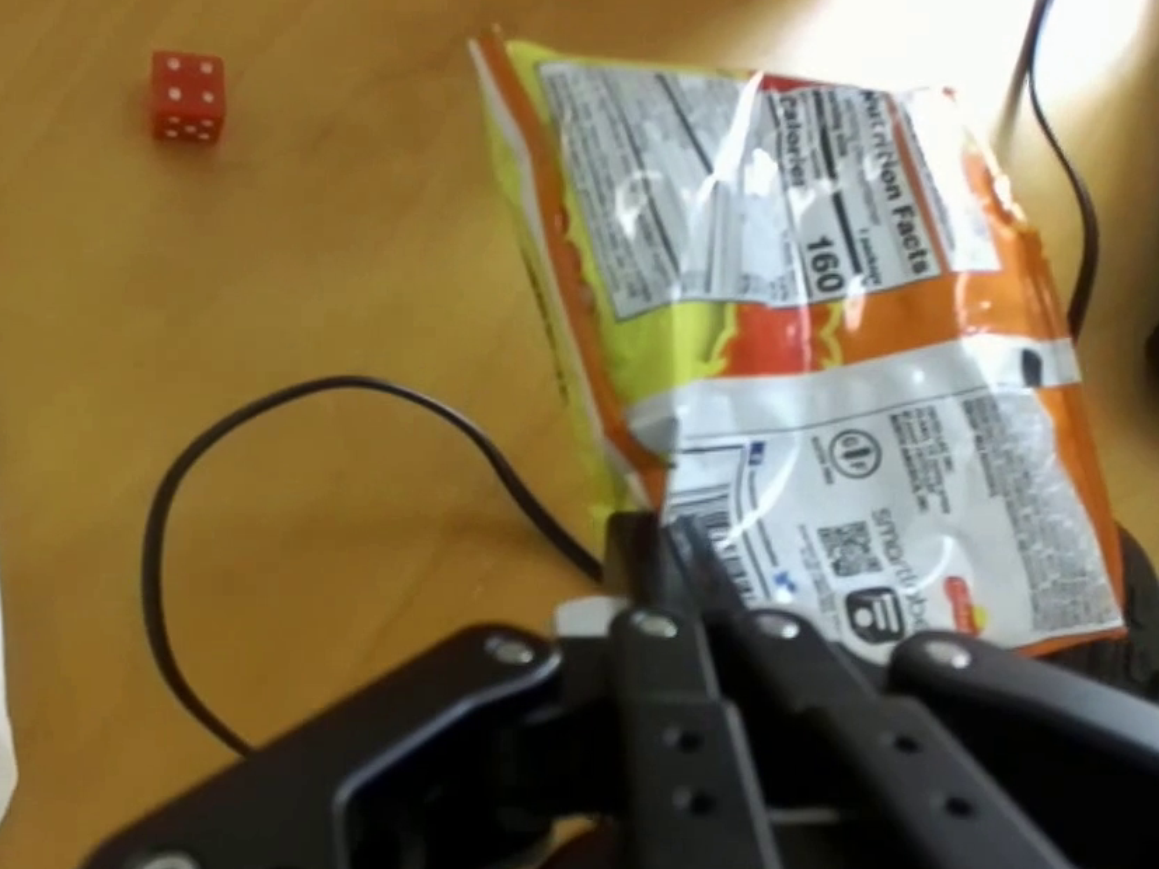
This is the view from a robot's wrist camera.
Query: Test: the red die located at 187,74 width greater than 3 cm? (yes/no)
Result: No.
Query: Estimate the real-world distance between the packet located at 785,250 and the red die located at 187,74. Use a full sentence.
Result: A straight line from the packet located at 785,250 to the red die located at 187,74 would be 14.2 cm long.
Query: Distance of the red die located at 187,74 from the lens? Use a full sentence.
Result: The camera sees the red die located at 187,74 at a depth of 23.4 cm.
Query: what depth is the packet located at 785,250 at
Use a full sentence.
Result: The packet located at 785,250 is at a depth of 17.6 cm.
